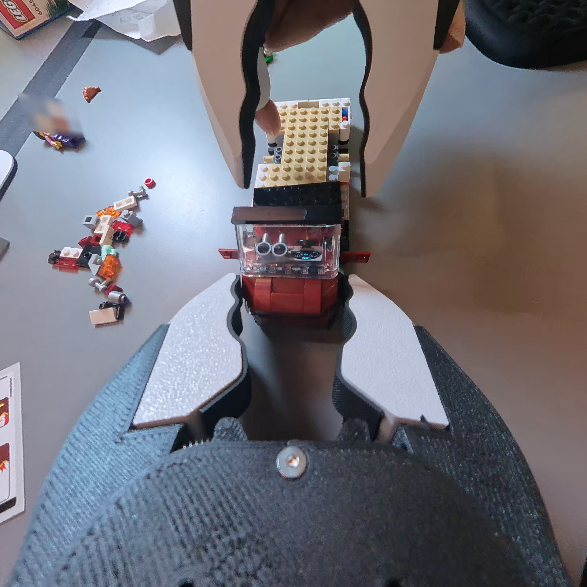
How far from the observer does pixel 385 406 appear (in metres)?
0.06

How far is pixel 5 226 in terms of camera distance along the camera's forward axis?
0.20 metres

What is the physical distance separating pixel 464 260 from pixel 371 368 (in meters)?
0.12

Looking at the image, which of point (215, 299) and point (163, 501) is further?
point (215, 299)

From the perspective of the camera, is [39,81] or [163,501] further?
[39,81]

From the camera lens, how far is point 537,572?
0.04 m

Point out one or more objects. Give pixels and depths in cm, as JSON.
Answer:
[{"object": "box", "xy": [22, 16], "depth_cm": 31.5}, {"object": "sticker sheet", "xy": [9, 444], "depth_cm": 14.1}, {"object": "red stud", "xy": [149, 182], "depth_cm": 20.5}, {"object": "dark strip", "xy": [47, 73], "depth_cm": 28.7}, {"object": "truck", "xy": [289, 251], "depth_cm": 11.4}, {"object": "black quilted cushion", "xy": [524, 31], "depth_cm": 20.1}]

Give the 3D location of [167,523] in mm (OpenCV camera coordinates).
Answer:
(-21, 39, 42)

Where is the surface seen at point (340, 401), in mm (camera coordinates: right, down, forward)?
(14, 33, 75)

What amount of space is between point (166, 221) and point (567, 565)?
0.930ft

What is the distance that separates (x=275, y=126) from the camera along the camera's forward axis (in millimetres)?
153

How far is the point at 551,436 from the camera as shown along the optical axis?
0.386 ft

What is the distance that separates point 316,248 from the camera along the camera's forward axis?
11.3 centimetres

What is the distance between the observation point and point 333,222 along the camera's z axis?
0.10 metres

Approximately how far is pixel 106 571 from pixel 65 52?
49.3 centimetres

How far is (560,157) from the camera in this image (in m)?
0.17

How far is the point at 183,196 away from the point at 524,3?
0.33 meters

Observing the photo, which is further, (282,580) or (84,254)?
(84,254)
